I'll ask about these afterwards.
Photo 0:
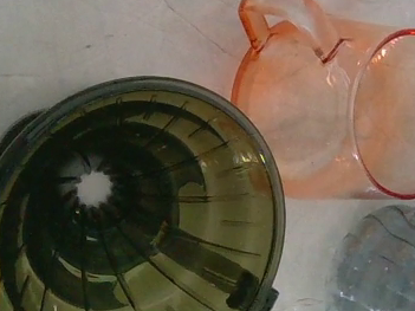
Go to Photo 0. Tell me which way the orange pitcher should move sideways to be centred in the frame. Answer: Left.
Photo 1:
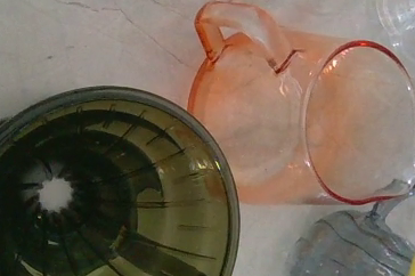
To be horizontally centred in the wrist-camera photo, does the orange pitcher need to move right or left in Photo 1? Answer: Left.
